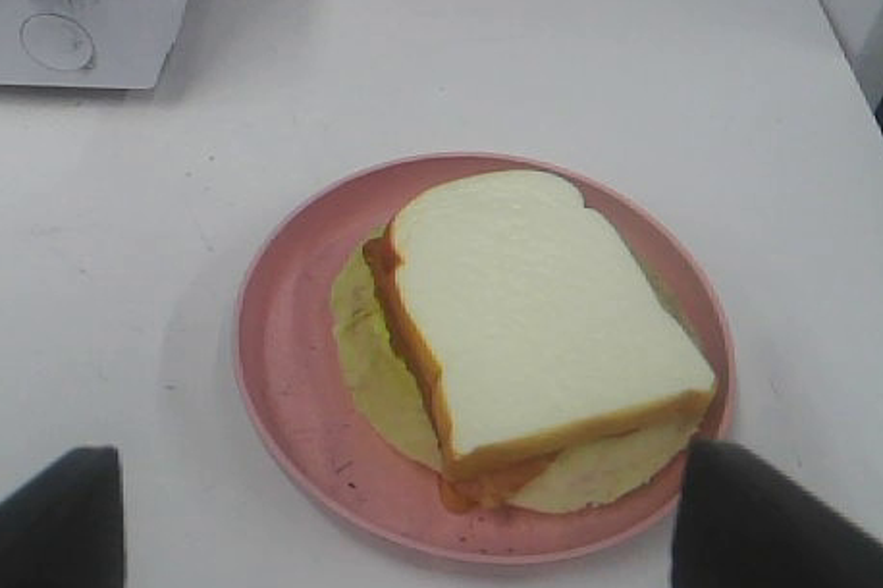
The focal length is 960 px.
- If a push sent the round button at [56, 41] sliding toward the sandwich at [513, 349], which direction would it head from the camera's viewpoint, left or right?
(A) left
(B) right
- (B) right
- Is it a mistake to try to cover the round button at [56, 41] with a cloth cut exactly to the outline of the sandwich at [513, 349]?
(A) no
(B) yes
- (A) no
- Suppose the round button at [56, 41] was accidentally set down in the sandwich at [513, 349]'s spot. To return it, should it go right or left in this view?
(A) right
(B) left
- (B) left
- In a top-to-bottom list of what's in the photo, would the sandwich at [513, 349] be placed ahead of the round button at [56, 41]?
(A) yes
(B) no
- (B) no
